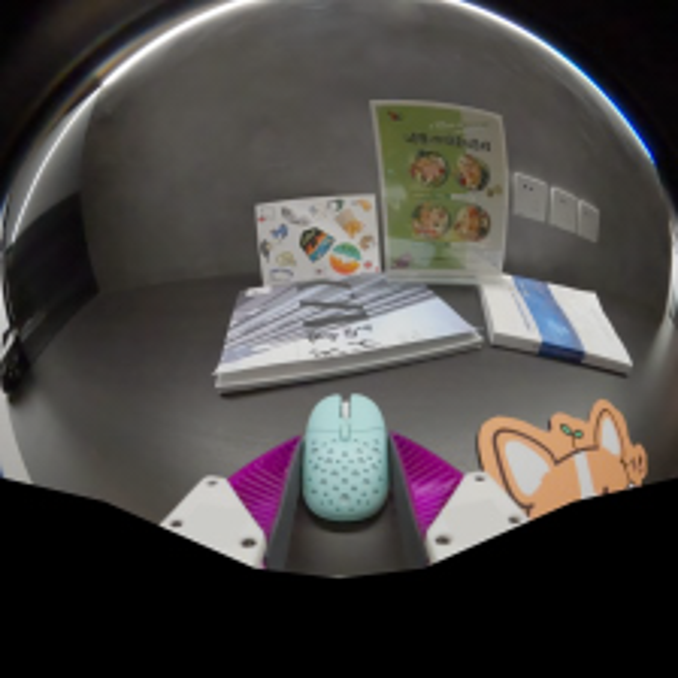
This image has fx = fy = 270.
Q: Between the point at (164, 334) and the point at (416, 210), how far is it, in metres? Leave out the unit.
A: 0.438
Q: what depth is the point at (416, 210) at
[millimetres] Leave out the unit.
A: 359
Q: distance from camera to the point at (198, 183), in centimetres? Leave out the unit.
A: 41.7
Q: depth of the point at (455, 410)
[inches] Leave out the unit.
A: 8.7
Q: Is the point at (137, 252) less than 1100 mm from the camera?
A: yes
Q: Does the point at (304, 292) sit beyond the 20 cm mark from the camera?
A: yes
